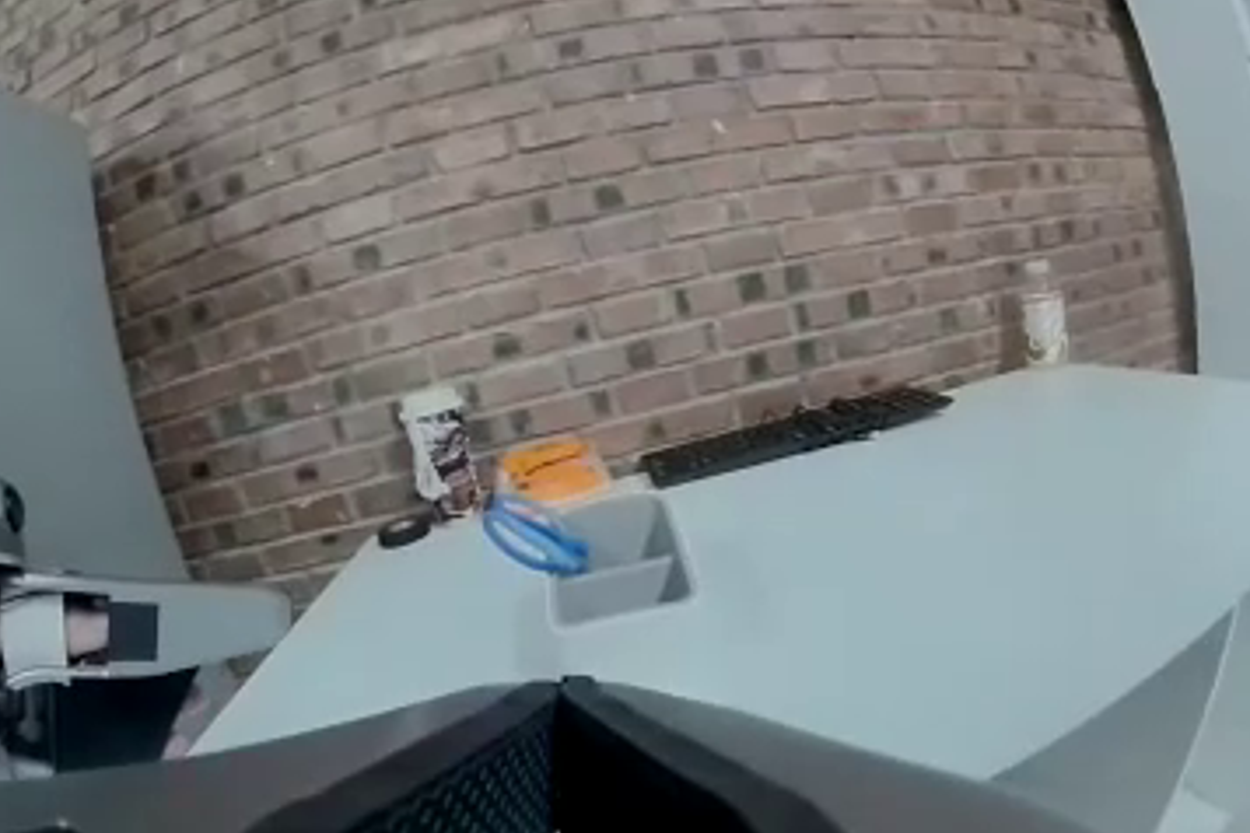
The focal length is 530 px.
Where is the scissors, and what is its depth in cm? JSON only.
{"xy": [526, 530], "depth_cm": 34.6}
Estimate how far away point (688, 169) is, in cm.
72.4
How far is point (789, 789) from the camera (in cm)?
6.1
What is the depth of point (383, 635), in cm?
44.7
